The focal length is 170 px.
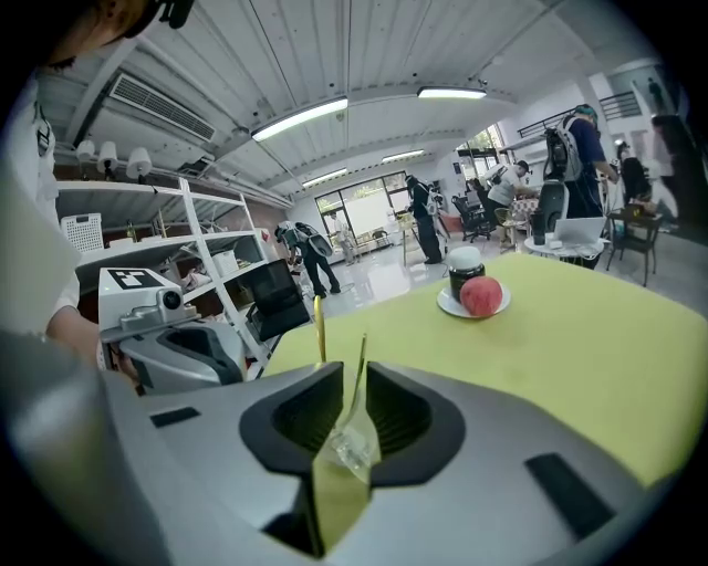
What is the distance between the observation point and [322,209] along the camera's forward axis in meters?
3.980

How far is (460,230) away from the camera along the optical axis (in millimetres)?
3170

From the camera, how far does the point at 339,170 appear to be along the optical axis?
11.328 ft

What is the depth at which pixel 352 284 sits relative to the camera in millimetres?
3017

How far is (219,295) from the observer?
109.9 cm

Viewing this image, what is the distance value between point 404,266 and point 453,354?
2860mm

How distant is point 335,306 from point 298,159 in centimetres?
291.0

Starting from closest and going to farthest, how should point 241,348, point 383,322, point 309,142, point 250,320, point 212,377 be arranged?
point 212,377 < point 241,348 < point 383,322 < point 250,320 < point 309,142

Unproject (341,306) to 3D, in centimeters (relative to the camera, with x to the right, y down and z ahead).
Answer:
(-18.0, 38.2, 234.5)

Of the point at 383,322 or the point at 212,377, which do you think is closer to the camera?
the point at 212,377

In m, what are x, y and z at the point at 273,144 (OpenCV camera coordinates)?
(-1.239, -2.101, 2.022)

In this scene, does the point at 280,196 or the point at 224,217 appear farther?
the point at 280,196

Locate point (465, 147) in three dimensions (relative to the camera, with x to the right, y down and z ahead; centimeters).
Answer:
(322.7, -384.6, 356.2)

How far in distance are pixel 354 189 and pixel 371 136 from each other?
4.460 ft

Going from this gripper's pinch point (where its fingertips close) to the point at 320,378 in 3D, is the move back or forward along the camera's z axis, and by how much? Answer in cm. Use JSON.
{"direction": "back", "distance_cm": 2.6}

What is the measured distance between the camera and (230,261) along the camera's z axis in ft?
4.278

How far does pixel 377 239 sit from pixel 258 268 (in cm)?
320.0

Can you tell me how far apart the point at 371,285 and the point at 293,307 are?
4.605 feet

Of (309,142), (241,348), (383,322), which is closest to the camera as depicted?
(241,348)

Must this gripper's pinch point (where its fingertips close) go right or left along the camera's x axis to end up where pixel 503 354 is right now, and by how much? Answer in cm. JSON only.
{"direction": "right", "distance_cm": 20.5}

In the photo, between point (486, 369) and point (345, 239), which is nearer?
point (486, 369)

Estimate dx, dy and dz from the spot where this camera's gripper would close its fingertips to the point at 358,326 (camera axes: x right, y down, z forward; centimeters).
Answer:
(1.8, 5.2, 25.9)

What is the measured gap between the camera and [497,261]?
39.4cm

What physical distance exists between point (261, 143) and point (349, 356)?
298.5cm

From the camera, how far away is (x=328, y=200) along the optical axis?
12.926 ft

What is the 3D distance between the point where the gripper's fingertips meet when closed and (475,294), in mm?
225

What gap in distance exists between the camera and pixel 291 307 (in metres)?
1.609
